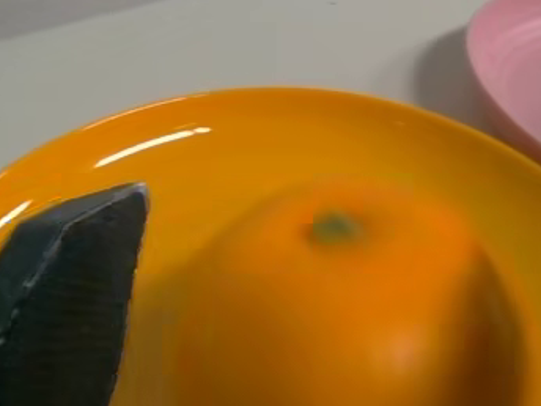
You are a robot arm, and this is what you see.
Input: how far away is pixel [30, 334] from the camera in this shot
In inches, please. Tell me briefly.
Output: 2.6 inches.
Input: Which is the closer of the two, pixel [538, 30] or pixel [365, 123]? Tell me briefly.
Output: pixel [365, 123]
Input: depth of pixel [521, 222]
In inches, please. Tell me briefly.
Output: Looks like 7.3 inches.
